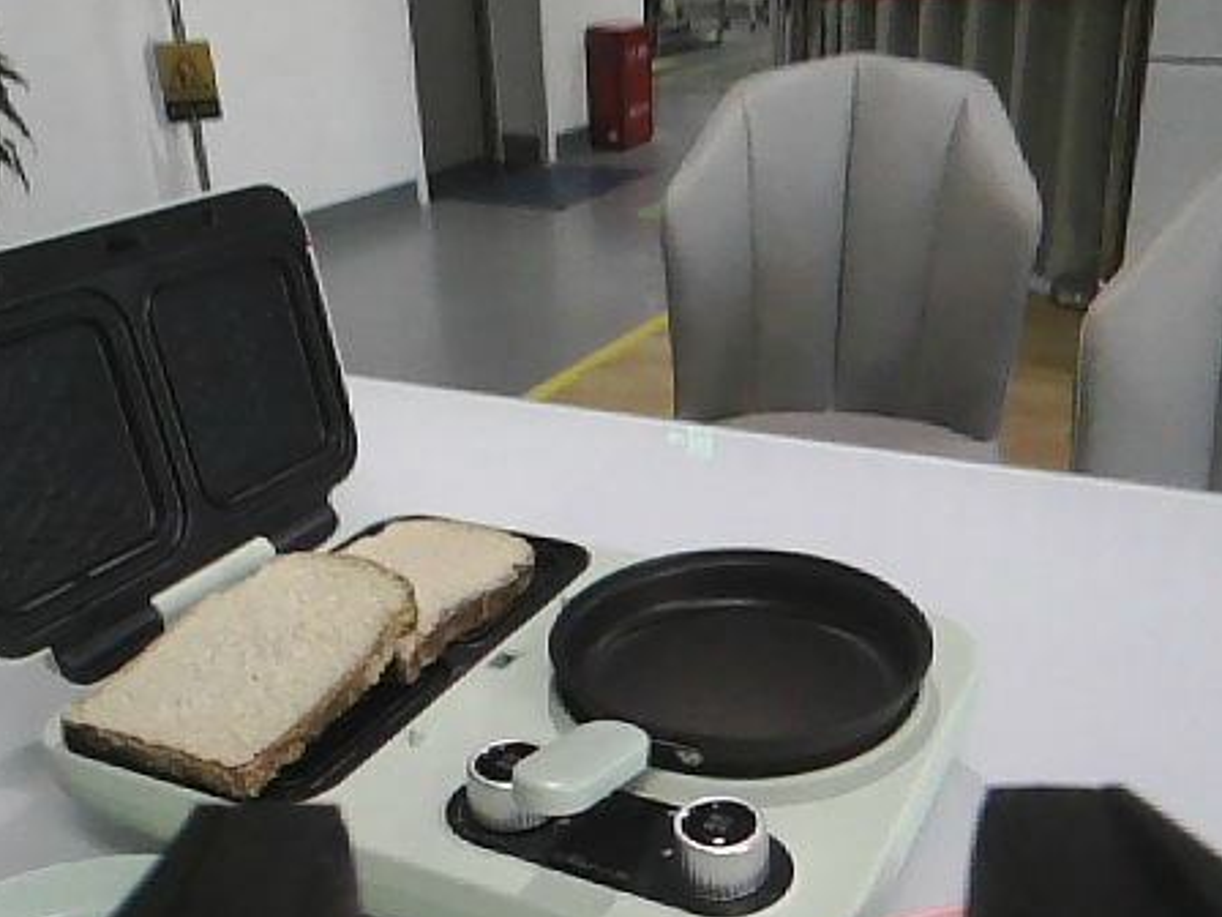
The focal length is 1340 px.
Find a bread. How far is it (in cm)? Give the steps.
Position in the image: (230, 694)
Opposite edges: (141, 768), (383, 568)
Apparent size = √((383 − 141)² + (768 − 568)²) = 314 px
Physical size ≈ 13.6 cm
Distance = focal length × physical size / apparent size = 1340 × 13.6 / 314 = 58.0 cm
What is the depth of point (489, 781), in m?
0.49
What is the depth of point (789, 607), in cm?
63.7
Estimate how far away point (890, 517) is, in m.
0.87
